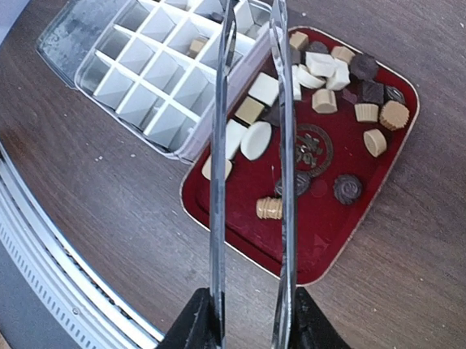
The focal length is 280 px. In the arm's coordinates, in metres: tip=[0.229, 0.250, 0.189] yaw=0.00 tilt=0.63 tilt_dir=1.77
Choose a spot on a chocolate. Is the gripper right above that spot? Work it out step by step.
Chocolate: pixel (346, 187)
Spot straight below the gripper: (276, 241)
Gap right in the picture: about 0.068 m
Gap up in the picture: about 0.051 m
Picture right, in the arm's axes = (cos(yaw), sin(yaw)) = (cos(0.00), sin(0.00)) = (1.000, 0.000)
Picture up, in the arm's axes = (-sin(yaw), cos(yaw)) = (0.000, 1.000)
Move = gap right * picture right + gap up * picture up = 0.068 * (1.000, 0.000) + 0.051 * (0.000, 1.000) = (0.068, 0.051) m
Target = tip + move = (0.229, 0.250) + (0.068, 0.051) = (0.297, 0.301) m
Distance to move = sqrt(0.068^2 + 0.051^2) = 0.085 m
Lined up (within 0.02 m)? 0.085 >= 0.02, so no
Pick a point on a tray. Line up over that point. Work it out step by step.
Tray: pixel (328, 223)
Spot straight below the gripper: (276, 241)
Gap right in the picture: about 0.052 m
Gap up in the picture: about 0.017 m
Picture right, in the arm's axes = (cos(yaw), sin(yaw)) = (cos(0.00), sin(0.00)) = (1.000, 0.000)
Picture up, in the arm's axes = (-sin(yaw), cos(yaw)) = (0.000, 1.000)
Move = gap right * picture right + gap up * picture up = 0.052 * (1.000, 0.000) + 0.017 * (0.000, 1.000) = (0.052, 0.017) m
Target = tip + move = (0.229, 0.250) + (0.052, 0.017) = (0.281, 0.267) m
Distance to move = sqrt(0.052^2 + 0.017^2) = 0.055 m
Lined up before moving (within 0.02 m)? 0.055 >= 0.02, so no
